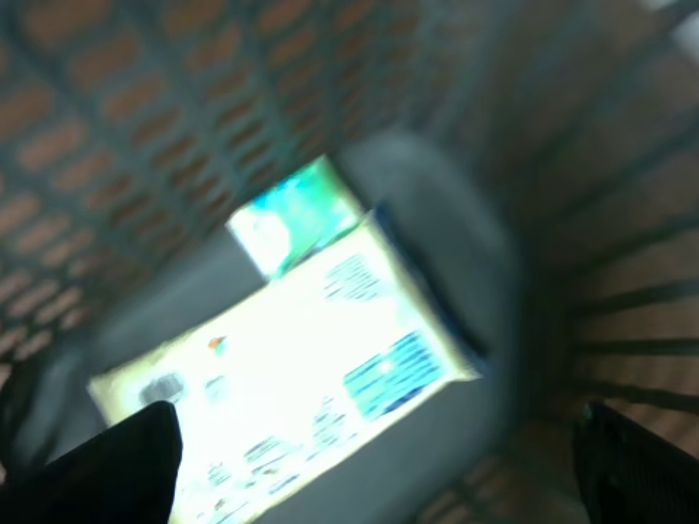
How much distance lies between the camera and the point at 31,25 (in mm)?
153

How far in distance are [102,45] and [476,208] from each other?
0.26 m

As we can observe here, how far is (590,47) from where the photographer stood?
20.5 cm

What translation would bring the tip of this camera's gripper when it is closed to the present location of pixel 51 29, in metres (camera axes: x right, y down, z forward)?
(-0.101, -0.110, 0.063)

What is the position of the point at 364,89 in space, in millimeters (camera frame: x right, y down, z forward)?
(10, -109, 299)

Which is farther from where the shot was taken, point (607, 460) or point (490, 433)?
point (490, 433)

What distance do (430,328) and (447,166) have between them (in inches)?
4.96

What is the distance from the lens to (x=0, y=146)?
0.18m

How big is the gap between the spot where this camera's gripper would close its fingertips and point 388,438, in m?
0.24

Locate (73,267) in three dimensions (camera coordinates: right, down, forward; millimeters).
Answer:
(-151, 3, 266)

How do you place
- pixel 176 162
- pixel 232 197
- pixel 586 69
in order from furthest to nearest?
pixel 232 197, pixel 176 162, pixel 586 69

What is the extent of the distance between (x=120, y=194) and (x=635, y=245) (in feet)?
0.88

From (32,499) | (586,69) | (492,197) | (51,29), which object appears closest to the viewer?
(32,499)

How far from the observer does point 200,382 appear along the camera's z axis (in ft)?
1.01

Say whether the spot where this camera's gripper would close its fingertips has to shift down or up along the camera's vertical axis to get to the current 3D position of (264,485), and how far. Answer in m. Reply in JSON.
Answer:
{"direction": "down", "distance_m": 0.103}

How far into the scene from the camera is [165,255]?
1.035ft

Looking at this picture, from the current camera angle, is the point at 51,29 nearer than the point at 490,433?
Yes

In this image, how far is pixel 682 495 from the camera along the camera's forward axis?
0.06 m

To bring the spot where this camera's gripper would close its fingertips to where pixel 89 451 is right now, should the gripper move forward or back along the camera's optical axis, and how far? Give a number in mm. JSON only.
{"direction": "back", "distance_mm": 21}

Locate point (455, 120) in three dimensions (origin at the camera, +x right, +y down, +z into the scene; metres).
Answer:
(0.073, -0.097, 0.321)

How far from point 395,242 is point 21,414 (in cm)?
27.7

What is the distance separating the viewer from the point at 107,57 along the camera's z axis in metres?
0.18

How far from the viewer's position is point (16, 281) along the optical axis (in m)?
0.25

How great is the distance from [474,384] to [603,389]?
3.41 inches

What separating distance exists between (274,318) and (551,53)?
0.22 metres

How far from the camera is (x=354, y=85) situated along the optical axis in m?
0.29

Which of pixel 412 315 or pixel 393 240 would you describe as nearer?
pixel 412 315
